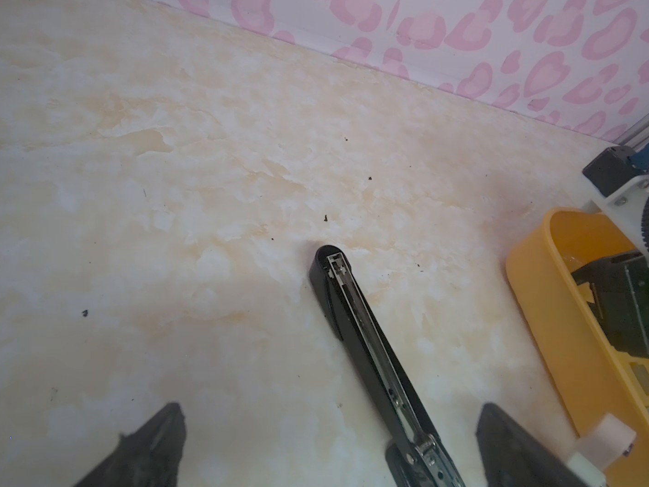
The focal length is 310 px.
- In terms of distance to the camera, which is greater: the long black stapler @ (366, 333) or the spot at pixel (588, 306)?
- The spot at pixel (588, 306)
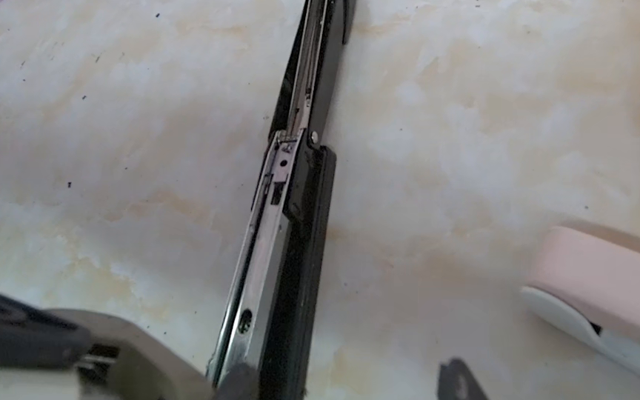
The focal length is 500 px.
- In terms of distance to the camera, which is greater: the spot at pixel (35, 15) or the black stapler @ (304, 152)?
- The spot at pixel (35, 15)
